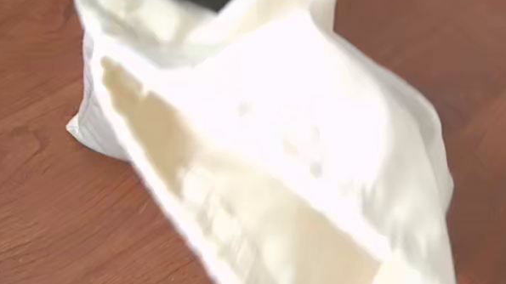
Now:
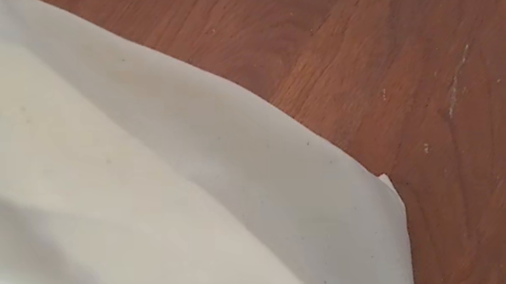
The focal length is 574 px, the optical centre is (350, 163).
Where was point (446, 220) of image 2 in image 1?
out of view
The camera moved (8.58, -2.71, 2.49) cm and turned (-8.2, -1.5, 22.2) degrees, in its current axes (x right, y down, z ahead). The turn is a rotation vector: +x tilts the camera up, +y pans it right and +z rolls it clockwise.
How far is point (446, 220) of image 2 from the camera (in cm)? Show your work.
Match in image 1: out of view, so can't triangulate
Depth by eye ≈ 32.9 cm
